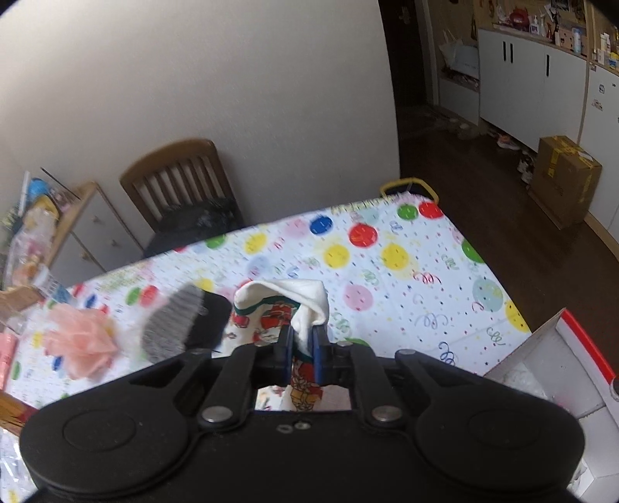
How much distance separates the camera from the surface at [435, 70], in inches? About 79.4 inches.
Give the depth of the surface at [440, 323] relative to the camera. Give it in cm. About 29.9 centimetres.
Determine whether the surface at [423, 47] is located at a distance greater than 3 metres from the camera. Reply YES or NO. NO.
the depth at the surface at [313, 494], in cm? About 3.8 centimetres.
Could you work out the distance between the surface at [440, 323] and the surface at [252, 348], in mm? About 266 millimetres.
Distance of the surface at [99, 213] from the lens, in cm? About 91.8 centimetres.
